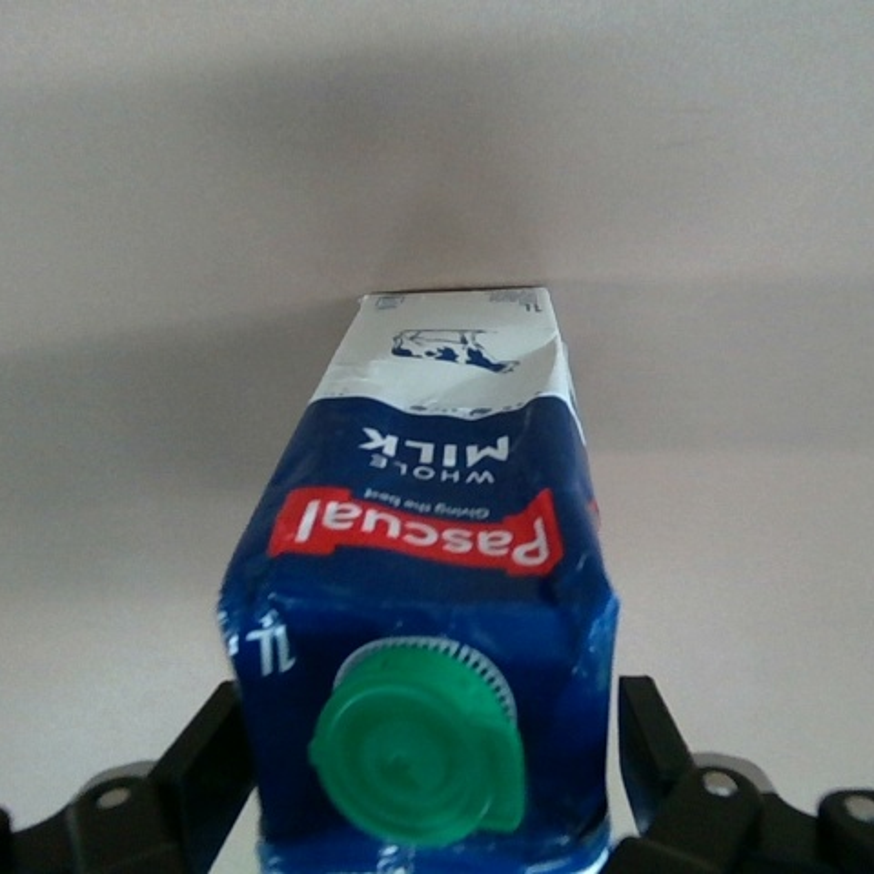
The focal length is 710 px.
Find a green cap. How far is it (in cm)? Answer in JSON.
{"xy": [417, 756], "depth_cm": 11.7}
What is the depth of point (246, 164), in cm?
25.0
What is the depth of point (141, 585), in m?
0.363
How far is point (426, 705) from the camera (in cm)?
11.4
